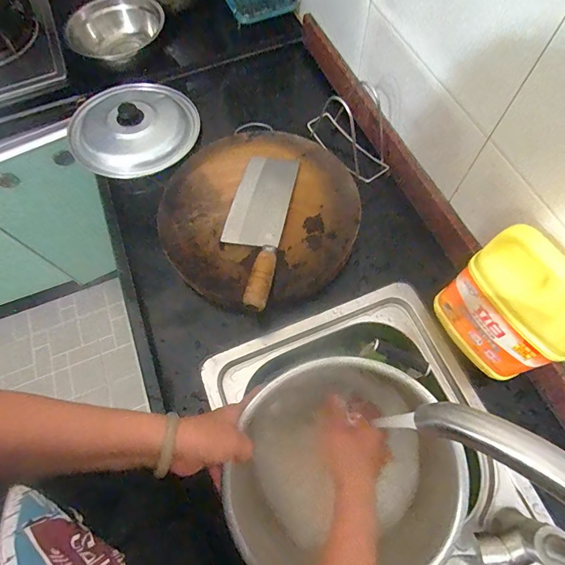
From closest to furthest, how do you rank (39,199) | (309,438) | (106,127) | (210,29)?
(309,438) < (106,127) < (210,29) < (39,199)

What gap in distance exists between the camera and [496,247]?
41.5 cm

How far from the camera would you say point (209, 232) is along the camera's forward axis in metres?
0.617

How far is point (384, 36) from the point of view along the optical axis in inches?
24.04

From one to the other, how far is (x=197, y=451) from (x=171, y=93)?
739 millimetres

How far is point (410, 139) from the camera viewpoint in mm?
643

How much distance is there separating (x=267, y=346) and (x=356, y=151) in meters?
0.365

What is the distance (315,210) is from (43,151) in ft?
2.334

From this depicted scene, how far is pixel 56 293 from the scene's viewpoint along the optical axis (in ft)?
4.737

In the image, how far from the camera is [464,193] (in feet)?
1.849

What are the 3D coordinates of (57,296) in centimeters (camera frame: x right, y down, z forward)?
(-89.7, 5.8, 145.8)

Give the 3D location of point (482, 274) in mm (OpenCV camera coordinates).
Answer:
(234, -10, 429)

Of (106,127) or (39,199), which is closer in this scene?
(106,127)

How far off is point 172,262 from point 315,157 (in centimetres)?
32.1

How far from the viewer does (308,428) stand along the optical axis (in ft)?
1.720

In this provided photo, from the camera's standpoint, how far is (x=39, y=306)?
146.7cm

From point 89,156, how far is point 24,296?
0.882 metres

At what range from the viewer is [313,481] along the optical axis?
0.497 meters

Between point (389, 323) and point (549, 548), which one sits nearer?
point (549, 548)

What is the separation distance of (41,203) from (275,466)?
0.996m

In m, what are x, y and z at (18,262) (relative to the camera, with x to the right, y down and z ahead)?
(-0.890, -0.066, 1.236)

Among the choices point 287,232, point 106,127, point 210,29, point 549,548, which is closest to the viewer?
point 549,548

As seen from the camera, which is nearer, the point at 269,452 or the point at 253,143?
the point at 269,452
